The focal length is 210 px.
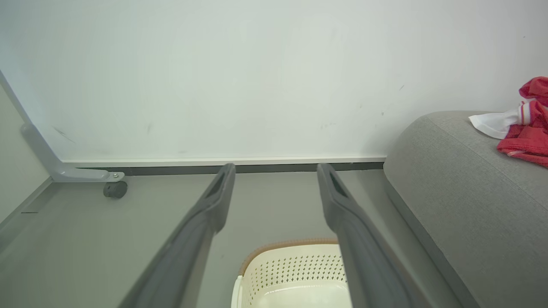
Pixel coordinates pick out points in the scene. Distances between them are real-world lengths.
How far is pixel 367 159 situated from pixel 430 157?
0.973 ft

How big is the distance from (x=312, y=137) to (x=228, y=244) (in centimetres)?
43.6

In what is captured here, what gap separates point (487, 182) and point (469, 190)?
3.4cm

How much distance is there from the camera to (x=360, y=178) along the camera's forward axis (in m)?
0.81

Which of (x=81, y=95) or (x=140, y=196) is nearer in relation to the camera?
(x=81, y=95)

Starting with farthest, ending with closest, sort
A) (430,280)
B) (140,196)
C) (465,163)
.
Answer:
(140,196) > (430,280) > (465,163)

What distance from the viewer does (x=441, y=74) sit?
64.4cm

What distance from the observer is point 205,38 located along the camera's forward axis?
1.653 ft

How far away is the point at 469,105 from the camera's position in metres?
0.73

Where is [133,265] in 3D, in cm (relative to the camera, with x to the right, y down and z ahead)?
(-35.0, 25.5, 49.3)

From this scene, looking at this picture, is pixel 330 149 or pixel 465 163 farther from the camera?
pixel 330 149

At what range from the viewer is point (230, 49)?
1.729 ft

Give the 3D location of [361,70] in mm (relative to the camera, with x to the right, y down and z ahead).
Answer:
(253, -273, 604)

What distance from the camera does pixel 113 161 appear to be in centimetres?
65.7

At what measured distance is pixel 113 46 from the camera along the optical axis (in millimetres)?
484

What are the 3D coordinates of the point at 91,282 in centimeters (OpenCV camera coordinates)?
(-42.9, 28.1, 45.1)

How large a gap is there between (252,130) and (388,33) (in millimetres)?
473

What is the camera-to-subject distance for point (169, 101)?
1.914 ft

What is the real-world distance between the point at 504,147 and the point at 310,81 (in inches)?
18.42

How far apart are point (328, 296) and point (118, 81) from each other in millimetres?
766

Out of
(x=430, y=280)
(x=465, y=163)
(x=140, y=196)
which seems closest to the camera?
(x=465, y=163)

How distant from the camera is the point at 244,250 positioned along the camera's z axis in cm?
55.6

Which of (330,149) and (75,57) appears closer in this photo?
(75,57)
